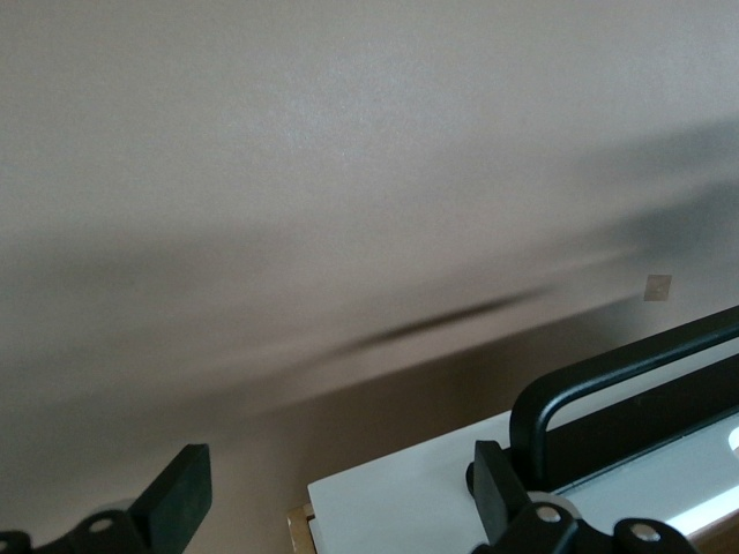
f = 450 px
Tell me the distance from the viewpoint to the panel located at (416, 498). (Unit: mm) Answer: 185
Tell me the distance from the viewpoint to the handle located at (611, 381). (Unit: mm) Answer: 167
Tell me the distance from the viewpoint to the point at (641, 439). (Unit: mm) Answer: 184
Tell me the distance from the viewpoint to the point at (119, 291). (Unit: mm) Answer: 248
